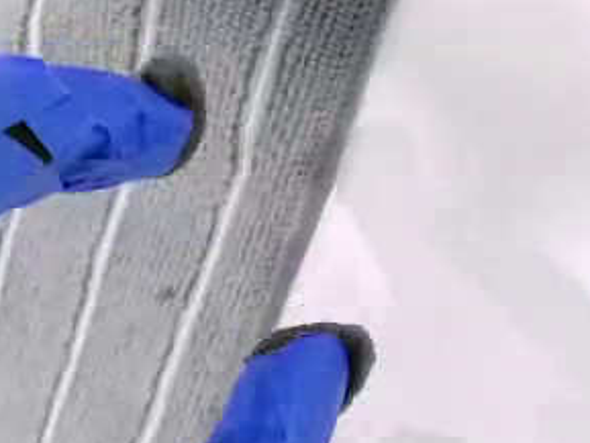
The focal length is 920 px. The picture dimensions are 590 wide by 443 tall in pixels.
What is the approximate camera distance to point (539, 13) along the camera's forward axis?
0.505ft

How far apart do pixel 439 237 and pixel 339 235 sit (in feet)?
0.067

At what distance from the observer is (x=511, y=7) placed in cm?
15.6

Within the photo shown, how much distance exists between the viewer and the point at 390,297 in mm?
175

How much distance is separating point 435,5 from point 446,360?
65 millimetres

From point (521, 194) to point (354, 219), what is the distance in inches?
1.33

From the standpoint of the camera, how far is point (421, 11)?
16.4 centimetres

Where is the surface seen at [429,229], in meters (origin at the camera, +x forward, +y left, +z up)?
(0.170, -0.025, -0.001)

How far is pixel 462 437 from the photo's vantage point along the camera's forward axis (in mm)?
172

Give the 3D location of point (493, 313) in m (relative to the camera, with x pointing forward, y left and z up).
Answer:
(0.166, -0.036, -0.017)

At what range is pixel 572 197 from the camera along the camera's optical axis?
0.156 metres

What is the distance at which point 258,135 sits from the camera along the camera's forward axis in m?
0.164

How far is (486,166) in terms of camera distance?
0.533ft

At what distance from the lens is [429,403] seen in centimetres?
17.5

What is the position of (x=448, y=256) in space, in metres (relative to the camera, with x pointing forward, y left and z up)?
(0.169, -0.028, -0.006)
